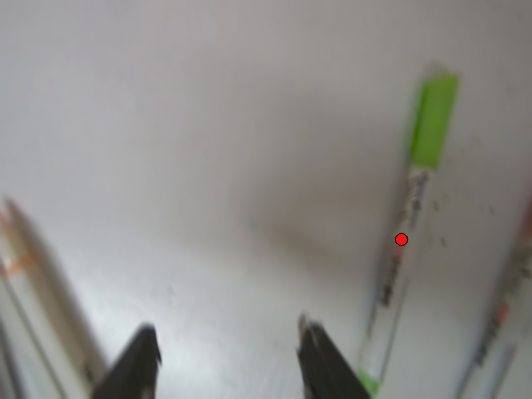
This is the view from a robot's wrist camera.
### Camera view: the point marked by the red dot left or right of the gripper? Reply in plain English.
Right, no doubt.

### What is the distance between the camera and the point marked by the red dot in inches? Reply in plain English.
I'd estimate 5.9 inches.

